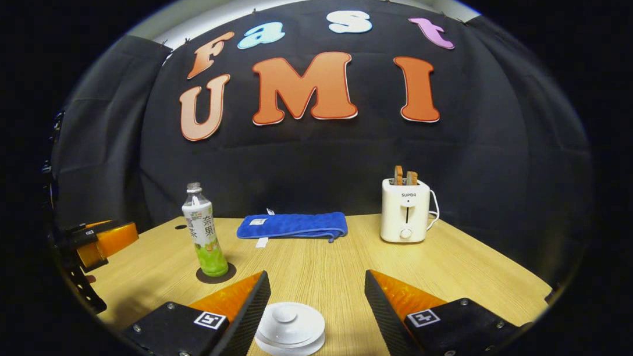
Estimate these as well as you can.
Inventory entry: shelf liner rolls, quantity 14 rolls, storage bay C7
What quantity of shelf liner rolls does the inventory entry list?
The entry lists 14 rolls.
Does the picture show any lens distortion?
Yes, it has a wide fisheye look with dark, rounded edges.
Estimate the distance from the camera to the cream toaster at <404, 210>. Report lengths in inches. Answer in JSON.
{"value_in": 16.2}
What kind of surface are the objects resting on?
A light wooden tabletop
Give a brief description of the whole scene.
A gripper with orange and black fingers reaches over a light wooden table that holds a bottle, a blue towel, a white toaster and a round white object. Behind the table hangs a black curtain decorated with colorful letters that spell "Fast UMI".
